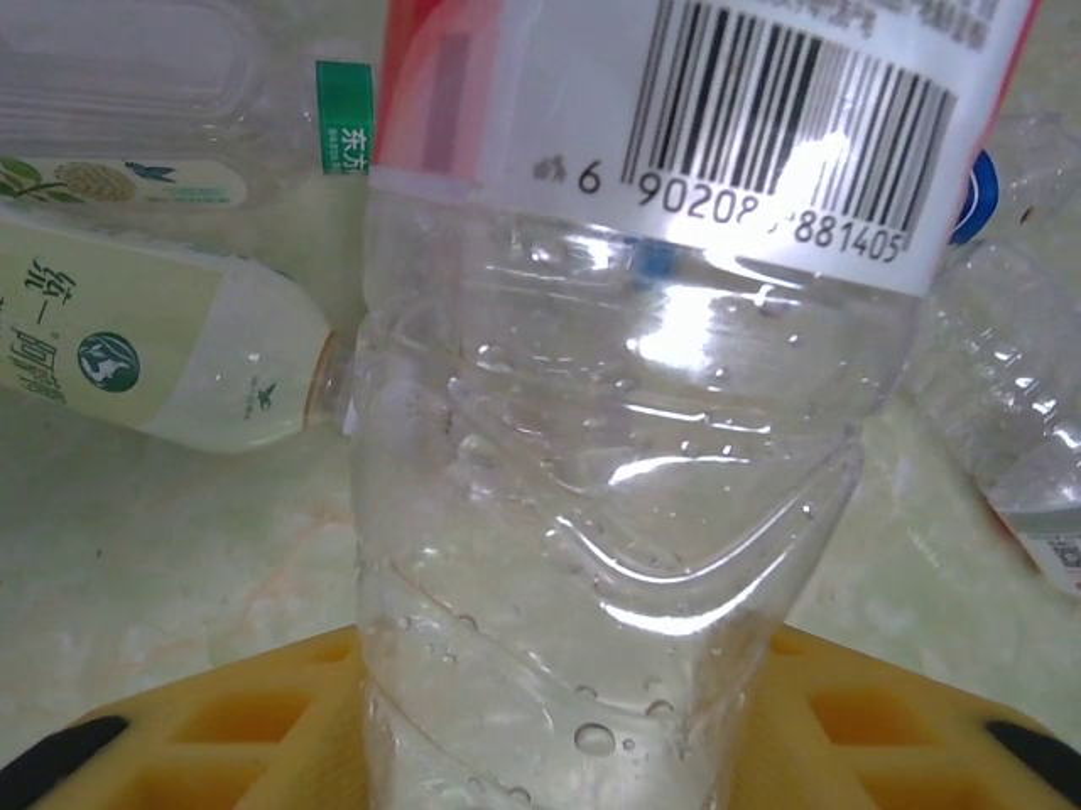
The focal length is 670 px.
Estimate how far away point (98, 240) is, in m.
0.190
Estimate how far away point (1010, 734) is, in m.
0.061
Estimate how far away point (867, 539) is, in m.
0.297
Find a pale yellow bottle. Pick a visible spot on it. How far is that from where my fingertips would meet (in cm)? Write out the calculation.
Where the fingertips would meet: pixel (548, 611), depth: about 9.5 cm
Pale yellow bottle: pixel (196, 350), depth: about 18.5 cm
Forward = object depth - fingertip depth = 18.5 - 9.5 = 9.0 cm
Right of the fingertips: about -9.7 cm
Down from the fingertips: about -4.5 cm
Distance = sqrt(forward^2 + right^2 + down^2) = sqrt(9.0^2 + (-9.7)^2 + (-4.5)^2) = 14.0 cm
